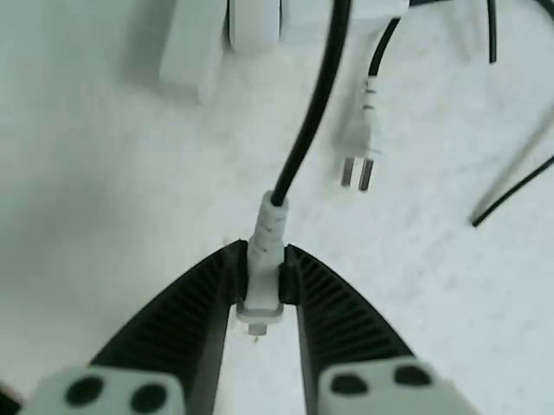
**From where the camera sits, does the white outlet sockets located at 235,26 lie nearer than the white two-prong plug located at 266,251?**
No.

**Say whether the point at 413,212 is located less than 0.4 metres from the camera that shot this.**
Yes.

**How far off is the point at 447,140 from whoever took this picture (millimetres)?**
210 millimetres.

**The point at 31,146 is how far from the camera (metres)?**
0.201 metres.

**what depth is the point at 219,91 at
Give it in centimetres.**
20.3 centimetres.

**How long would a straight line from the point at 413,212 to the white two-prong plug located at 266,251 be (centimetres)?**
12.2 centimetres.

